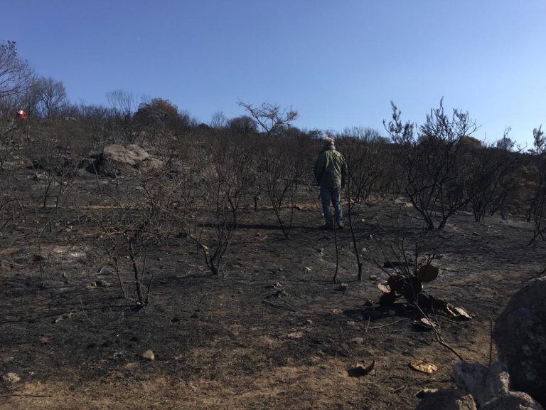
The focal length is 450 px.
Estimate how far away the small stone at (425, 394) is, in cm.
251.0
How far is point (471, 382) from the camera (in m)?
2.14
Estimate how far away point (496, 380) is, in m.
2.02
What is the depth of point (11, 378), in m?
2.63
